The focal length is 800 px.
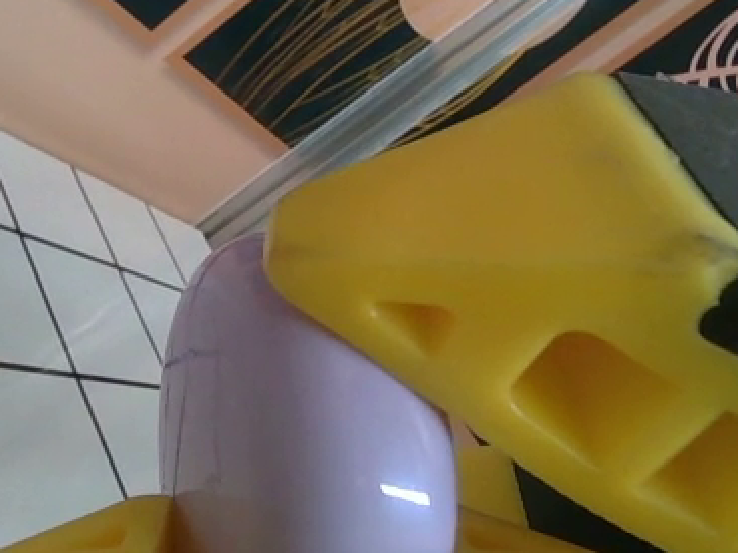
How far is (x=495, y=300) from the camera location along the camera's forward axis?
6.3 cm

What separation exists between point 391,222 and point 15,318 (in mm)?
382

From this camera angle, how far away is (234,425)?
73mm

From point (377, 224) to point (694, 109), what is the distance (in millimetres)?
34

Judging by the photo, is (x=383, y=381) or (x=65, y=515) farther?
(x=65, y=515)

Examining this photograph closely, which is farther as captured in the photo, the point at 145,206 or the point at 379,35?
the point at 379,35

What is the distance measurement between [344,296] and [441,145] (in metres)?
0.020

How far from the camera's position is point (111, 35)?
0.542 meters

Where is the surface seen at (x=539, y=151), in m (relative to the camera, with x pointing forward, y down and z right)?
(0.073, -0.011, 0.015)

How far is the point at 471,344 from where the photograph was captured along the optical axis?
0.066 m

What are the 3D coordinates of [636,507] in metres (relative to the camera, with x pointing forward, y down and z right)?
(0.069, 0.019, 0.022)

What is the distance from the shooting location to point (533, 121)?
0.252ft

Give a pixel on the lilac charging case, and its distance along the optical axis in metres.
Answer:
(286, 447), 0.070 metres

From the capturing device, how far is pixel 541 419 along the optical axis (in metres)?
0.069

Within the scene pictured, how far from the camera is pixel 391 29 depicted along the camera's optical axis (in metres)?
0.716

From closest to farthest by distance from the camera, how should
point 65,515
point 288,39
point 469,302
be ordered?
point 469,302
point 65,515
point 288,39

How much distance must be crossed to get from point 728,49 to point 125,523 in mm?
756

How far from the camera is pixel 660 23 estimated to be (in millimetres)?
741
